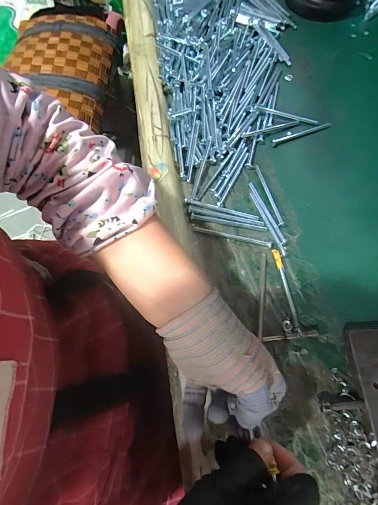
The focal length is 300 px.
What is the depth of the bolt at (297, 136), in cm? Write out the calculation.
Edges: (271, 143), (330, 123)
True size ≈ 9.4 cm
Apparent size = sqrt((330 - 271)^2 + (143 - 123)^2) = 62 px
Distance from the camera = focal length * true size / apparent size = 300 * 9.4 / 62 = 45.5 cm
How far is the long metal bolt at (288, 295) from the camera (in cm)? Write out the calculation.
Edges: (274, 248), (299, 329)
True size ≈ 10.2 cm
Apparent size = sqrt((299 - 274)^2 + (329 - 248)^2) = 85 px
Distance from the camera = focal length * true size / apparent size = 300 * 10.2 / 85 = 36.0 cm
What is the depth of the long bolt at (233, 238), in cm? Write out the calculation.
Edges: (192, 227), (274, 246)
True size ≈ 10.9 cm
Apparent size = sqrt((274 - 192)^2 + (246 - 227)^2) = 84 px
Distance from the camera = focal length * true size / apparent size = 300 * 10.9 / 84 = 38.9 cm
